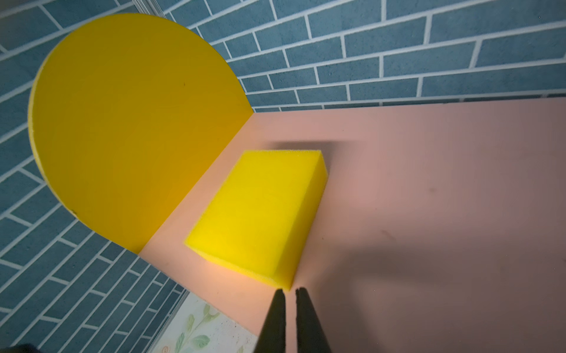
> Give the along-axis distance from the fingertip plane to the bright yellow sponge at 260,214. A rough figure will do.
4 cm
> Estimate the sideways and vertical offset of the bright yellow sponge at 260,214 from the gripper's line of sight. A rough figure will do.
left 2 cm; up 2 cm
